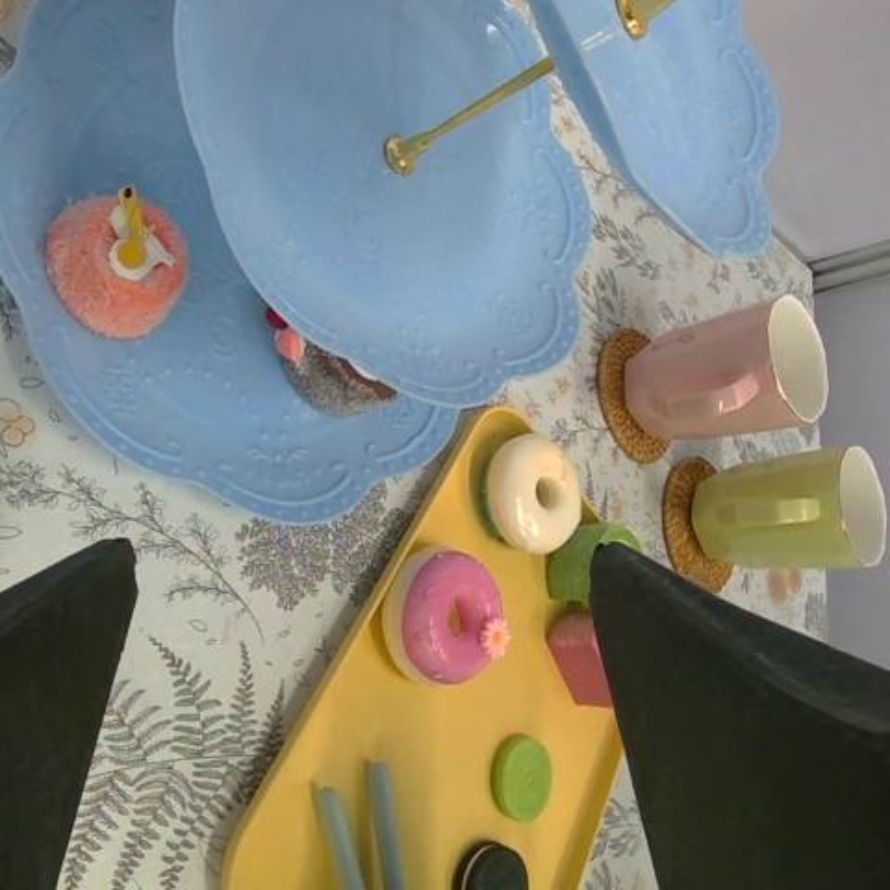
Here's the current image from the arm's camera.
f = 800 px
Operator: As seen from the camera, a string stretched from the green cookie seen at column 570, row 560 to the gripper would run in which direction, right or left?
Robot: left
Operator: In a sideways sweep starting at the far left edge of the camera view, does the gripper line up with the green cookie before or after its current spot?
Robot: after
